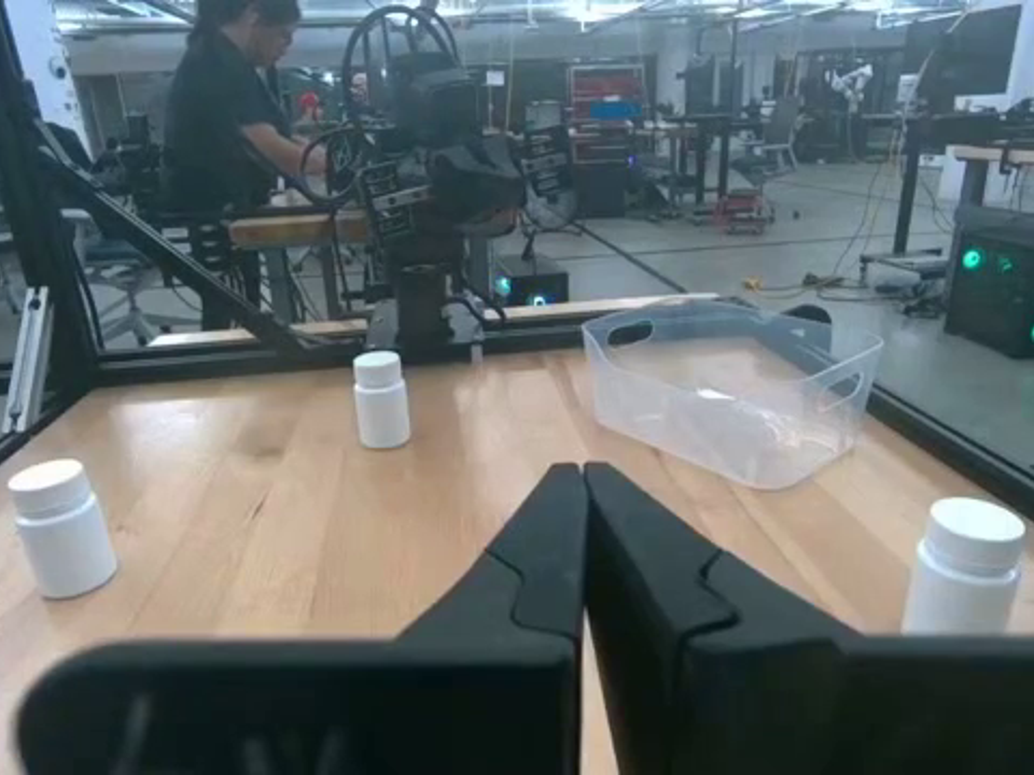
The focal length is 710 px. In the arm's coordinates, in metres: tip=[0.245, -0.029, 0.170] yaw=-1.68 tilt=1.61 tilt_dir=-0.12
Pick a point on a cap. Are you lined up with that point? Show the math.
Cap: at (974, 537)
Spot straight below the gripper: below the picture
Gap right in the picture ≈ 0.180 m
Gap up in the picture ≈ 0.167 m
Picture right, in the arm's axes = (cos(yaw), sin(yaw)) = (cos(-1.68), sin(-1.68)) = (-0.109, -0.994)
Picture up, in the arm's axes = (-sin(yaw), cos(yaw)) = (0.994, -0.109)
Move = gap right * picture right + gap up * picture up = 0.180 * (-0.109, -0.994) + 0.167 * (0.994, -0.109) = (0.146, -0.197) m
Target = tip + move = (0.245, -0.029) + (0.146, -0.197) = (0.391, -0.226) m
Distance to move = sqrt(0.146^2 + (-0.197)^2) = 0.245 m
Lined up (within 0.02 m)? 0.245 >= 0.02, so no
